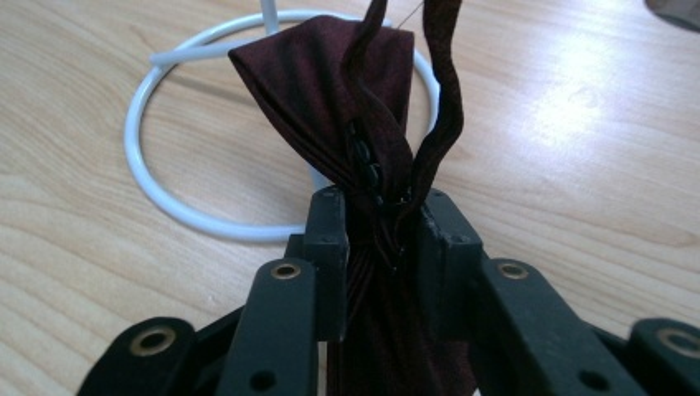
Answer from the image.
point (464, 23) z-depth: 193 millimeters
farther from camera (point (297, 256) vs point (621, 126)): point (621, 126)
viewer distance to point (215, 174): 140 millimeters
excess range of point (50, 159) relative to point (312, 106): 49 millimeters
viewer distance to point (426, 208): 88 millimeters
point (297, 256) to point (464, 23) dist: 173 millimeters
